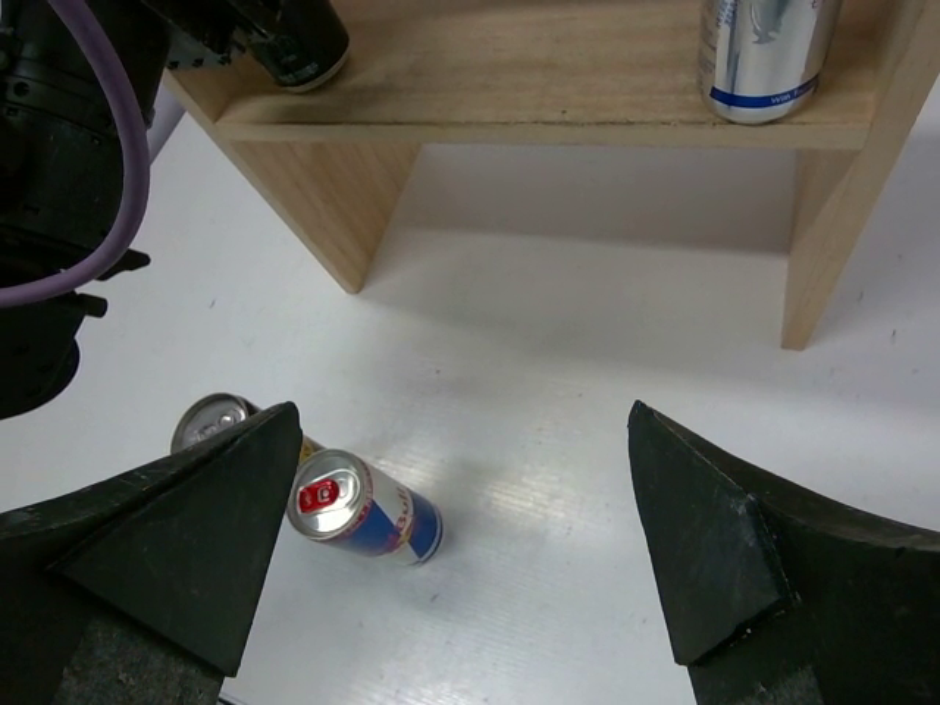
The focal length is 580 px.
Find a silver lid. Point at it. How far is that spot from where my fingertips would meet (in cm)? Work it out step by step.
Where the fingertips would meet: at (461, 421), depth ≈ 14.9 cm
Silver lid: at (216, 411), depth ≈ 35.4 cm
Forward = object depth − fingertip depth = 35.4 − 14.9 = 20.5 cm
Right of the fingertips ≈ -15.8 cm
Down from the fingertips ≈ 2.0 cm
Total distance = √(forward² + right² + down²) = √(20.5² + (-15.8)² + 2.0²) = 26.0 cm
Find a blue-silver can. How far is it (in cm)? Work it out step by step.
Location: (347, 505)
Edges: (356, 552), (378, 472)
Size in pixels = √((378 − 356)² + (552 − 472)²) = 83 px
True size ≈ 4.9 cm
Distance from the camera = focal length × true size ÷ size in pixels = 580 × 4.9 ÷ 83 = 34.2 cm
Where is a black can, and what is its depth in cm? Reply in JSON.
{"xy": [304, 50], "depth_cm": 33.2}
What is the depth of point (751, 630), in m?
0.080
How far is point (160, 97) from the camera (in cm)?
76.3
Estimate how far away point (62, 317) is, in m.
0.242
